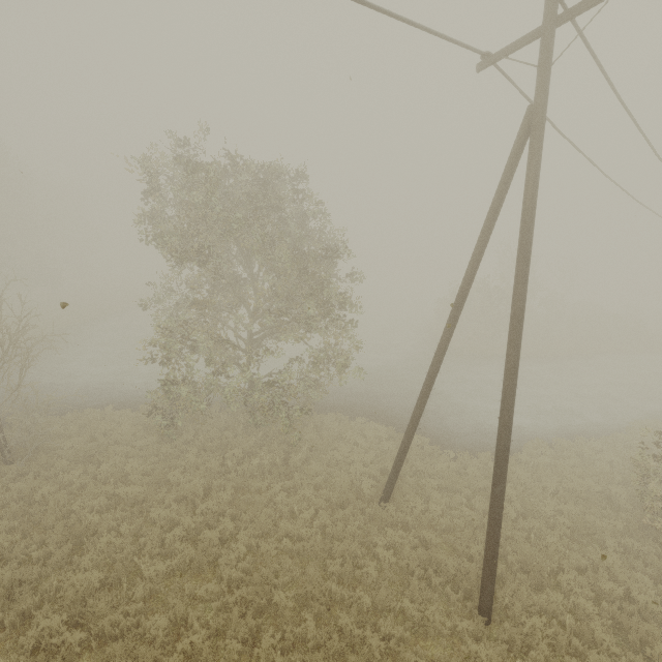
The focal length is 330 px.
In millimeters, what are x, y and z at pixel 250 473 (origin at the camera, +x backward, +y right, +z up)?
(-11938, -2891, -5129)

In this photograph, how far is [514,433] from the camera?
16.2 metres

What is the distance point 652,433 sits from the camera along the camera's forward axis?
1594 centimetres

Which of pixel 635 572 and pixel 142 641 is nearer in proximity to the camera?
pixel 142 641

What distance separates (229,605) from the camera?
7352 millimetres

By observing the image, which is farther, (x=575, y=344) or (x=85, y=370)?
(x=575, y=344)

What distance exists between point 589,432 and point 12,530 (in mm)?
23029

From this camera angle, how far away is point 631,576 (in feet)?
27.6

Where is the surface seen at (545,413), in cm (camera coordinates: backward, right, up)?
(-1877, 1217, -466)

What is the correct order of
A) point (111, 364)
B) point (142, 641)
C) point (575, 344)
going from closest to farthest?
point (142, 641)
point (111, 364)
point (575, 344)

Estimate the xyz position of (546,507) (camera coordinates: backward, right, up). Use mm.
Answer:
(-10703, 6974, -5703)

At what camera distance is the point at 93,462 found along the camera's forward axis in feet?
39.6

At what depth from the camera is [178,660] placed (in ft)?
20.2

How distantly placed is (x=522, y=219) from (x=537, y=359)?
2753 centimetres

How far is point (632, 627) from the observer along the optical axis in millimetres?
7207

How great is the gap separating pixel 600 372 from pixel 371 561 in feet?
89.7

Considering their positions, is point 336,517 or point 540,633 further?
point 336,517

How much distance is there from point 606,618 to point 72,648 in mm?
11337

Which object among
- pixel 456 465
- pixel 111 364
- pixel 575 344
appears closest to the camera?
pixel 456 465

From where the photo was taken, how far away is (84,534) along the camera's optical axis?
880 cm
